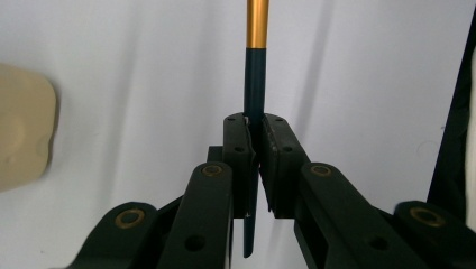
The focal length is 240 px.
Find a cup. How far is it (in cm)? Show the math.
Position in the image: (21, 135)
Opposite edges: (28, 70), (28, 183)
Apparent span = 183 - 70 = 113 px
Physical span ≈ 7.6 cm
Distance = focal length · physical span / apparent span = 240 · 7.6 / 113 = 16.1 cm
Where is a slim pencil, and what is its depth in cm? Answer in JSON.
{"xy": [255, 72], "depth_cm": 8.5}
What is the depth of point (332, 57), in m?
0.17
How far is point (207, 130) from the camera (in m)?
0.18
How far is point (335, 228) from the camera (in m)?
0.05
